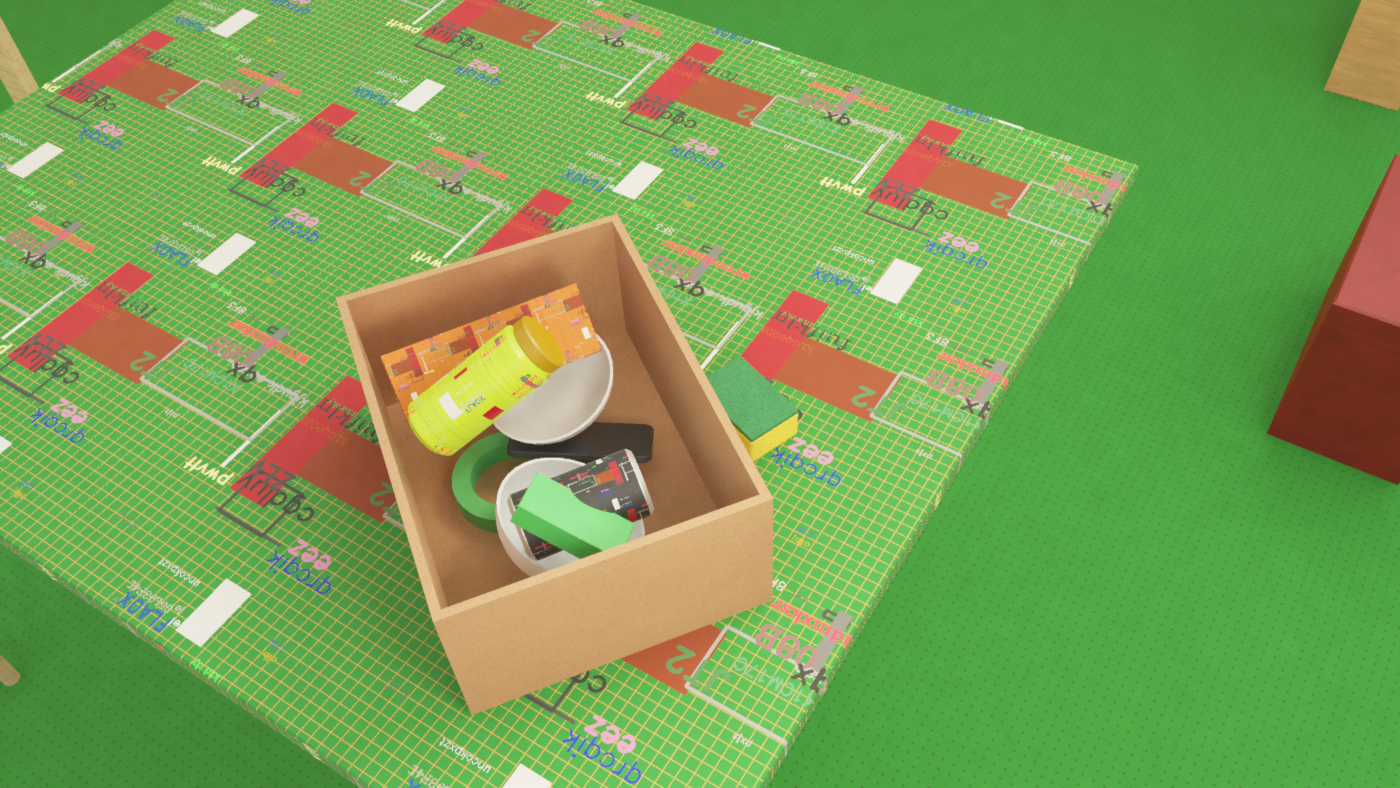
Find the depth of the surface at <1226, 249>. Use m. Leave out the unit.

2.74

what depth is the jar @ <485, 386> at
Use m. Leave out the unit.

1.11

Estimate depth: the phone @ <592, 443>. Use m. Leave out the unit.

1.26

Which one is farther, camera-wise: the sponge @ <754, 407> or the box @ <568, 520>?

sponge

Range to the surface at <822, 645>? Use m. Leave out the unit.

1.15

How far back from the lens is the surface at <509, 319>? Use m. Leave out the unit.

1.19

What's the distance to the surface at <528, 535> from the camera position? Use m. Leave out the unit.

1.09

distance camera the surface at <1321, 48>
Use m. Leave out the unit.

3.21

